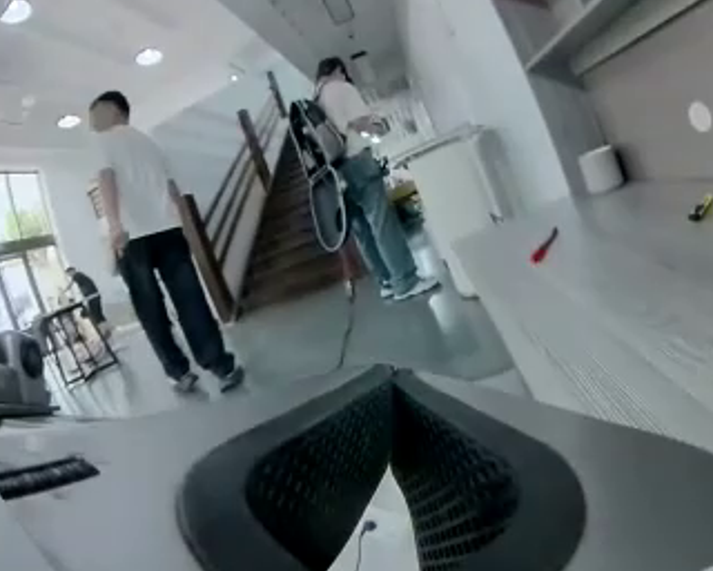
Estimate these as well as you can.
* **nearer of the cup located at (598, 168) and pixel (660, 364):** Pixel (660, 364).
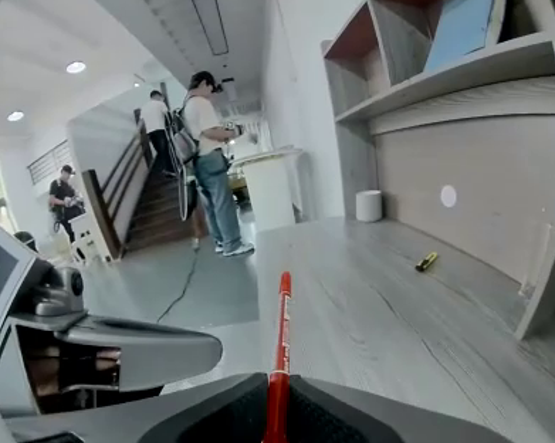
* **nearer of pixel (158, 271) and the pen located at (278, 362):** The pen located at (278, 362).
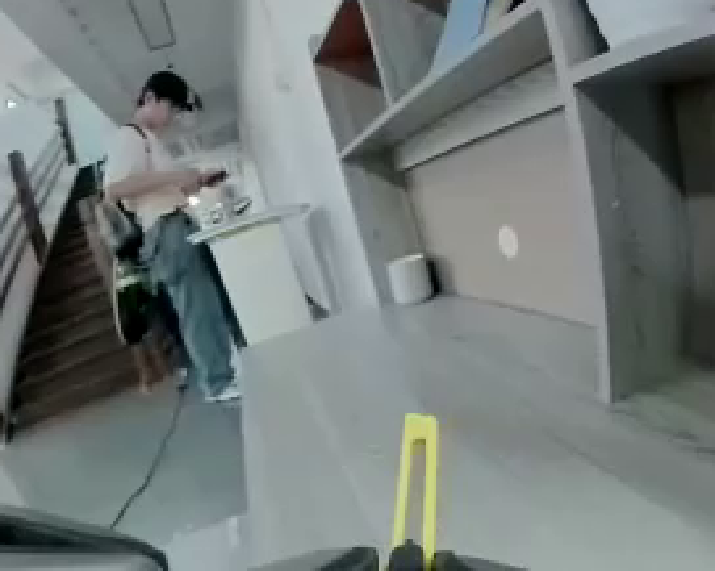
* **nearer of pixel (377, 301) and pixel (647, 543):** Pixel (647, 543).
